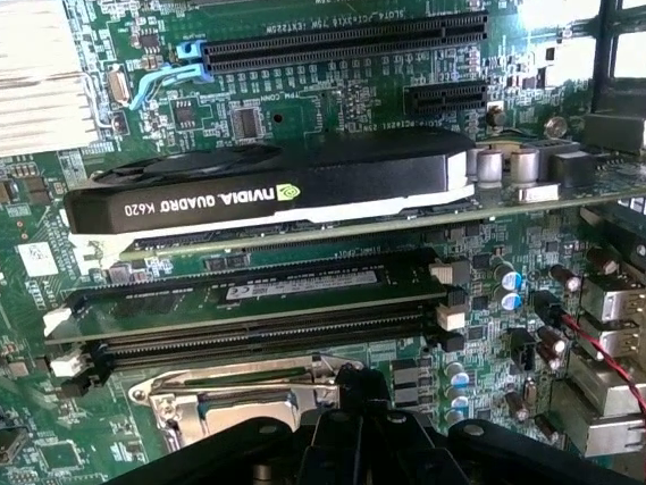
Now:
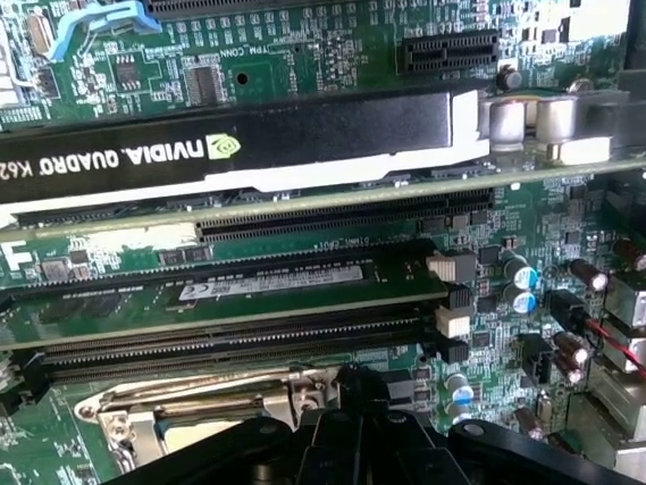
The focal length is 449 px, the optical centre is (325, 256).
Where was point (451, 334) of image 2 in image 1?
[449, 328]
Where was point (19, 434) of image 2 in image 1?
[81, 414]
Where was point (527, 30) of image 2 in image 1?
[511, 78]
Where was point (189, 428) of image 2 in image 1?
[226, 410]
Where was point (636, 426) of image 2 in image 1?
[605, 405]
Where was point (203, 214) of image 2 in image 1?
[272, 239]
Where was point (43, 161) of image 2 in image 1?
[163, 203]
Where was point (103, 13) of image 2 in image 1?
[174, 73]
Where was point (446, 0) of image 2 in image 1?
[445, 55]
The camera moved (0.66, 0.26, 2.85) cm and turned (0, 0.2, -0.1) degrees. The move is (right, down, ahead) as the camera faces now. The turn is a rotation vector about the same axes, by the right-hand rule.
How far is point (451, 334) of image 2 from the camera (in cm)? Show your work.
In image 1: (449, 328)
Lens distortion: small
Corrected for the turn = (449, 328) rotated by (0, -0.2, 0.1) degrees = (447, 328)
Parallax in y = 328 - 334 = -6 px, too small to triangulate
Depth by eye ≈ 13.8 cm
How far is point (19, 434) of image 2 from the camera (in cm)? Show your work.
In image 1: (81, 414)
Lens distortion: small
Corrected for the turn = (81, 414) rotated by (0, -0.2, 0.1) degrees = (79, 414)
Parallax in x = 79 - 19 = 60 px
Pixels from centre = 79 - 325 = -246 px
Depth = (focal length · move right - pixels from centre · move ahead) / parallax = (449 · 0.66 - (-246) · 2.85) / 60 = (296.34 - (-701.1)) / 60 = 997.44 / 60 = 16.6 cm
